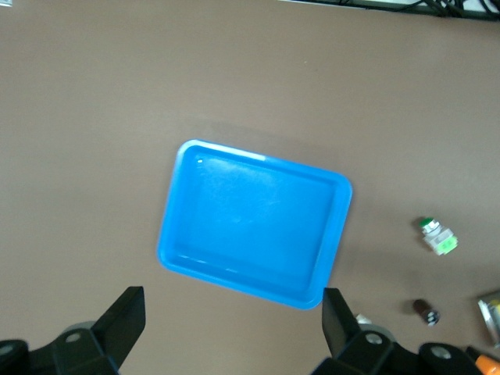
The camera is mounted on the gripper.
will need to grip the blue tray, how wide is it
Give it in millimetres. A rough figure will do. 331 mm
